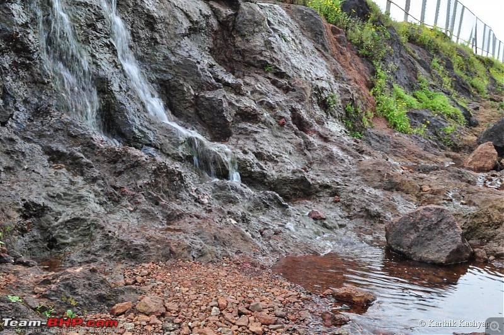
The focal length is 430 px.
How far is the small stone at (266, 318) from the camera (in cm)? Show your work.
Opposite edges: (253, 314), (276, 323)
Real span ~ 18.4 cm
Span in the image = sqrt((276 - 253)**2 + (323 - 314)**2) = 25 px
Depth = focal length * real span / span in the image = 430 * 18.4 / 25 = 316.5 cm
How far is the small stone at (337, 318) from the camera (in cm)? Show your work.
Opposite edges: (321, 319), (349, 319)
Real span ~ 22.7 cm
Span in the image = 349 - 321 = 28 px
Depth = focal length * real span / span in the image = 430 * 22.7 / 28 = 348.6 cm
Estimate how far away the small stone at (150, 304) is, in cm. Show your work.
Opposite edges: (135, 307), (165, 308)
Real span ~ 22.6 cm
Span in the image = sqrt((165 - 135)**2 + (308 - 307)**2) = 30 px
Depth = focal length * real span / span in the image = 430 * 22.6 / 30 = 323.9 cm
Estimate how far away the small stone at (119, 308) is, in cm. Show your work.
Opposite edges: (110, 313), (132, 302)
Real span ~ 18.3 cm
Span in the image = sqrt((132 - 110)**2 + (313 - 302)**2) = 25 px
Depth = focal length * real span / span in the image = 430 * 18.3 / 25 = 314.8 cm
